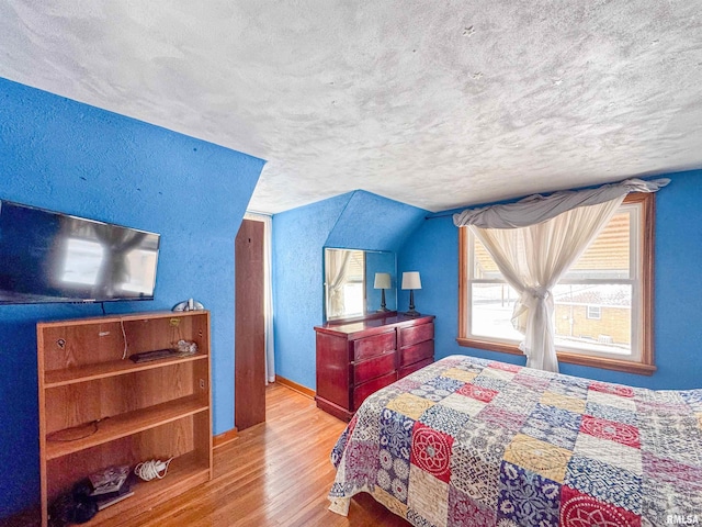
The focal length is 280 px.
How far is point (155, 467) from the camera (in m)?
1.902
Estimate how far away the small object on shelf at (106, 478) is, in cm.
175.4
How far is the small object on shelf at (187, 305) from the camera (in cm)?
206.1
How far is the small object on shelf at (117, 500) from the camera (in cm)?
168.1
